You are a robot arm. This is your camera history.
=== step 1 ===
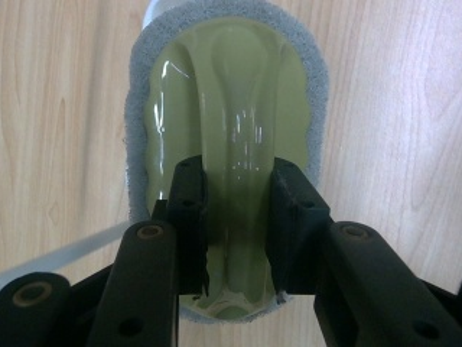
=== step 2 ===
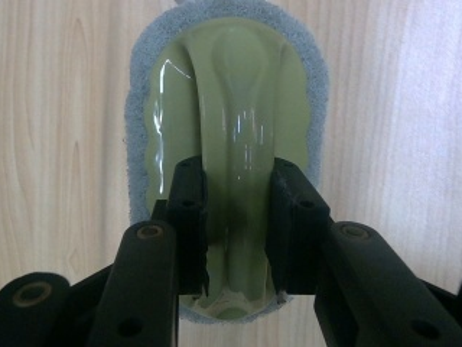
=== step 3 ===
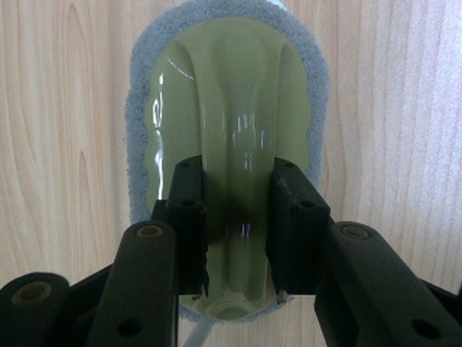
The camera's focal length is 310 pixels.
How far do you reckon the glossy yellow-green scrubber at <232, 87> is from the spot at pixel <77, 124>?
0.161 meters
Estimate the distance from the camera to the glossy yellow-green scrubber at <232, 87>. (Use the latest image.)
0.093 meters
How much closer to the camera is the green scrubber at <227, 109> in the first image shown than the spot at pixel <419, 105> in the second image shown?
0.099 meters
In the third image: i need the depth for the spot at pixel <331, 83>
0.166 meters
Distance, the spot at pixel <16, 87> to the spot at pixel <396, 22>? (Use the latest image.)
0.248 meters
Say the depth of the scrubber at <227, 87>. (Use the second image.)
0.093 meters
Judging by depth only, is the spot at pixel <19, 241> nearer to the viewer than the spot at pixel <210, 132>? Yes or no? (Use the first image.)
No
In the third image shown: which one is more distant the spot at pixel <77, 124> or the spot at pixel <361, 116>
The spot at pixel <77, 124>
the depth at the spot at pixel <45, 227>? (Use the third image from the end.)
0.274 meters
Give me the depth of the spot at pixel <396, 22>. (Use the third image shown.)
0.154 meters
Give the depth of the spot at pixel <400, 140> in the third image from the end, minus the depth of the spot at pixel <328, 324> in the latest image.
0.143 meters
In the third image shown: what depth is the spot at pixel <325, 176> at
0.175 meters
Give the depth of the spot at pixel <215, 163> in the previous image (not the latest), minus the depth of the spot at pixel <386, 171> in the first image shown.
-0.125 meters
